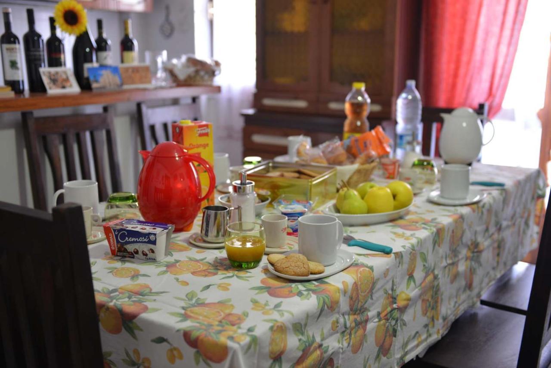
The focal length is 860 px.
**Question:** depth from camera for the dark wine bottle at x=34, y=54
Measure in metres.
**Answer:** Around 2.84 m.

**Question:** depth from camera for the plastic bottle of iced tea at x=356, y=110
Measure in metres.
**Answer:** Around 2.91 m.

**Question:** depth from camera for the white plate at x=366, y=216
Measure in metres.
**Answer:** Around 2.11 m.

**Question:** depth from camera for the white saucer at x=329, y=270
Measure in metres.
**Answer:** Around 1.83 m.

